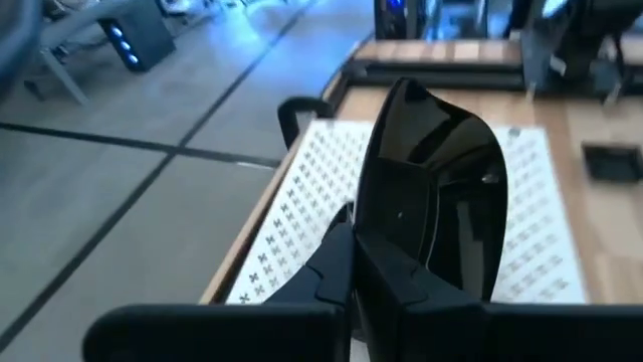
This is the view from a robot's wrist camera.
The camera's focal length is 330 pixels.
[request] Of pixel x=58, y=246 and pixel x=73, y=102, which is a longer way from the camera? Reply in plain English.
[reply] Of pixel x=58, y=246 and pixel x=73, y=102, the one with the larger depth is pixel x=73, y=102.
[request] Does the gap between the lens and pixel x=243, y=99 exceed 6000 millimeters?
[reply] no
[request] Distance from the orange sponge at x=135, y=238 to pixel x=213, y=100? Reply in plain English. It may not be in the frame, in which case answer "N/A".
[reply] N/A
